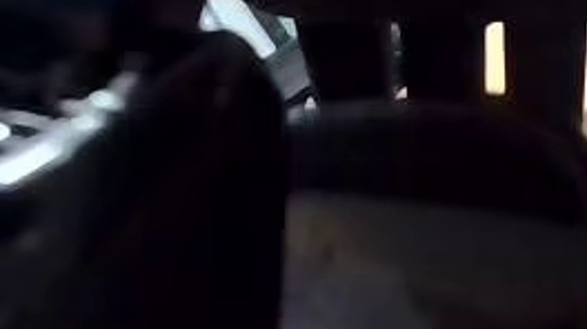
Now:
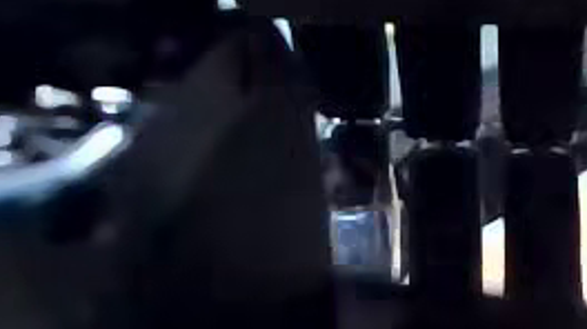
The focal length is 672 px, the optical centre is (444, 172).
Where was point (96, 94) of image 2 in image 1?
moved
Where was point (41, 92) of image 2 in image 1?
moved
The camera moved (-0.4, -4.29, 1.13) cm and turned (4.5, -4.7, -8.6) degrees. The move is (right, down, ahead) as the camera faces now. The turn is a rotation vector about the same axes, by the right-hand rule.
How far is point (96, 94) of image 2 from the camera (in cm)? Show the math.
In image 1: it moved, so can't triangulate
Depth by eye ~ 5.2 cm
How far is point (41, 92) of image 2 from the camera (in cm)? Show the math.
In image 1: it moved, so can't triangulate
Depth by eye ~ 5.4 cm
